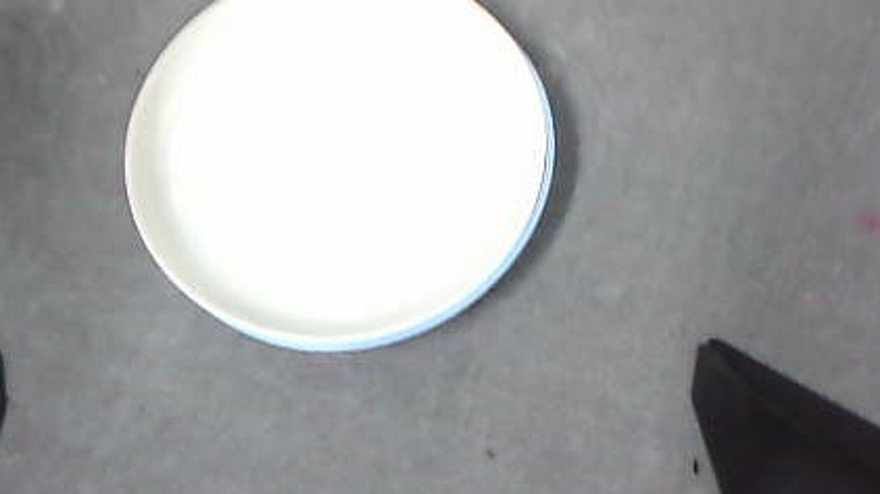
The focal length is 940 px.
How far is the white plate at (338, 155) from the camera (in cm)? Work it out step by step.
Real size ~ 20.1 cm
Edge pixels: (194, 299), (483, 10)
Size in pixels = sqrt((483 - 194)**2 + (299 - 10)**2) = 409 px
Distance from the camera = focal length * real size / size in pixels = 940 * 20.1 / 409 = 46.2 cm
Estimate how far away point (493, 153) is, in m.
0.459
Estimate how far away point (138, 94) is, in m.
0.524
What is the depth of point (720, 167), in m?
0.438
